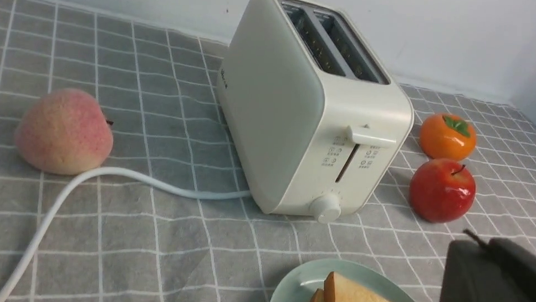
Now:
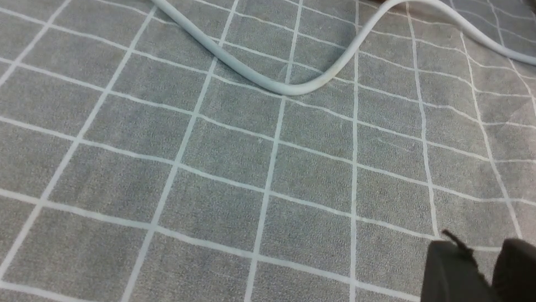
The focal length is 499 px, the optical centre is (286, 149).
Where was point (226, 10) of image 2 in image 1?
out of view
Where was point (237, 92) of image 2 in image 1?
out of view
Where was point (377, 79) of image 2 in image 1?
[56, 281]
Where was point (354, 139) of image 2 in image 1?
out of view
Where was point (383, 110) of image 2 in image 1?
out of view
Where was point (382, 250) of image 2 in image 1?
out of view
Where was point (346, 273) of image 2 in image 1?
out of view
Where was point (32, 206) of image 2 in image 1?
out of view
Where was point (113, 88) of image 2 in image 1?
out of view
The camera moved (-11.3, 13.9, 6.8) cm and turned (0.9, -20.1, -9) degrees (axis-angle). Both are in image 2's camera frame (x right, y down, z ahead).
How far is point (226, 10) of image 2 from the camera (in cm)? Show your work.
Same point in image 1: out of view, so can't triangulate
Depth ≈ 34.4 cm
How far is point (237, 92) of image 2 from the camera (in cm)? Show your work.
Same point in image 1: out of view, so can't triangulate
Depth ≈ 29.3 cm
